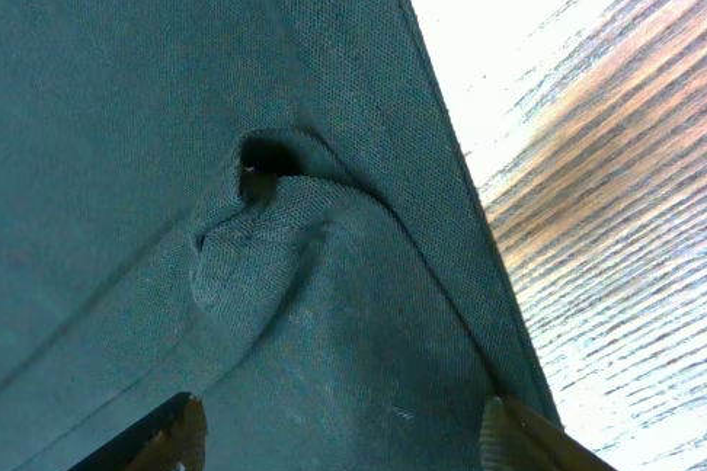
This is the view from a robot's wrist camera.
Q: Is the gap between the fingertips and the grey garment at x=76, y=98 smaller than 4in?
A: no
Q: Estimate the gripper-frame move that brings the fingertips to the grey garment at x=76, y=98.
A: left by 3.7in / up by 2.0in / forward by 4.0in
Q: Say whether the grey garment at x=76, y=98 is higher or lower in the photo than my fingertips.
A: higher
